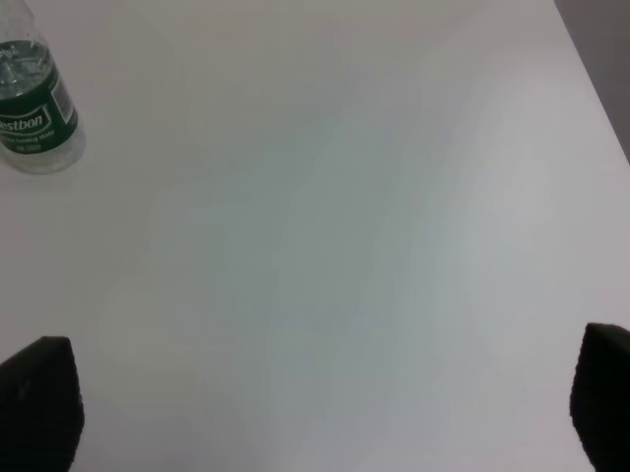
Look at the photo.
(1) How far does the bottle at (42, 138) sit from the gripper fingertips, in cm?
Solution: Looks like 31.0 cm.
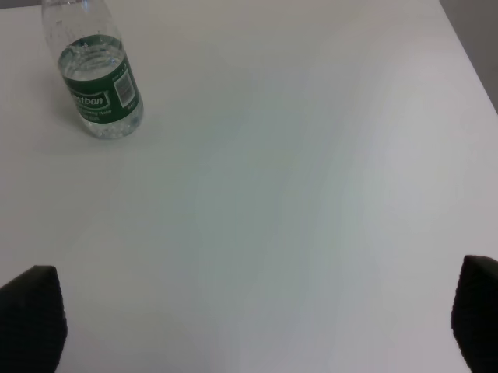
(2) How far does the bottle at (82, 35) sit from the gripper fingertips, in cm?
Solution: Looks like 33.4 cm.
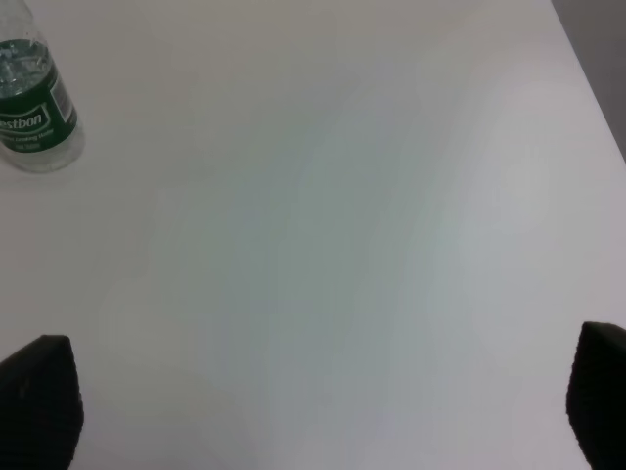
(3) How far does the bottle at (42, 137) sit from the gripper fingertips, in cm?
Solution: Looks like 31.0 cm.
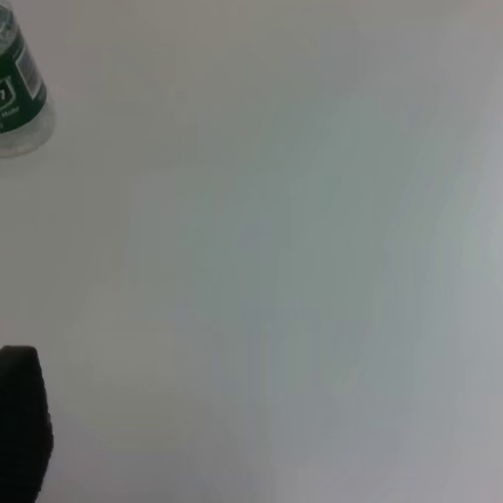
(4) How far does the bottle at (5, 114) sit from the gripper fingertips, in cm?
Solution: Looks like 30.9 cm.
